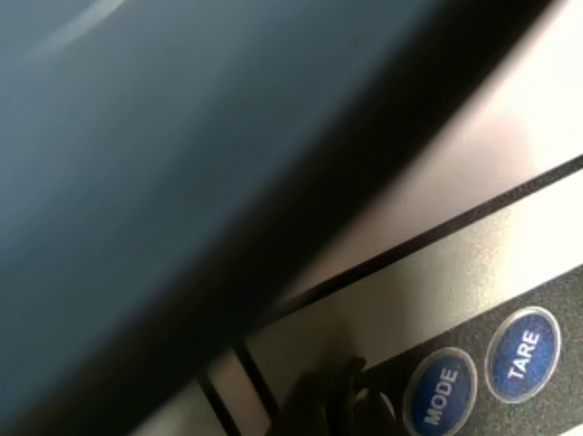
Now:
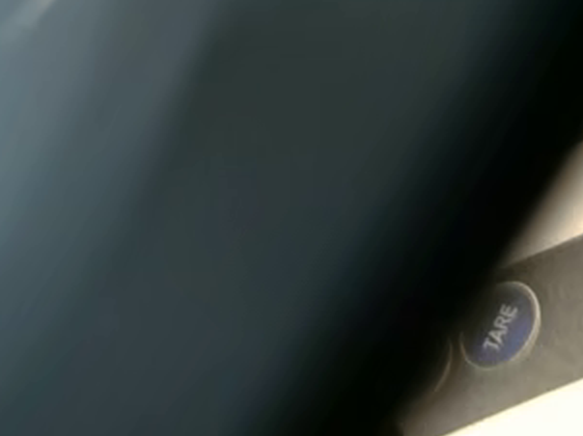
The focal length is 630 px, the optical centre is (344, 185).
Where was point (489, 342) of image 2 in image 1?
[513, 372]
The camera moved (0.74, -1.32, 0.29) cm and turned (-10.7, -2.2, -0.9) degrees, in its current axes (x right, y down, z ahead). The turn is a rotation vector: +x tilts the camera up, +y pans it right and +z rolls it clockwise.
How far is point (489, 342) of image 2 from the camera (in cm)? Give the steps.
Match in image 1: (513, 372)
Lens distortion: small
With the camera's turn undone = (513, 372) rotated by (10.7, 2.2, 0.9) degrees = (530, 253)
Parallax in y = 253 - 342 = -89 px
Pixels from centre = 253 - 185 = 68 px
Depth = (focal length * move down - pixels from centre * move ahead) / parallax = (630 * (-1.32) - 68 * 0.29) / (-89) = (-831.6 - 19.72) / (-89) = -851.32 / (-89) = 9.6 cm
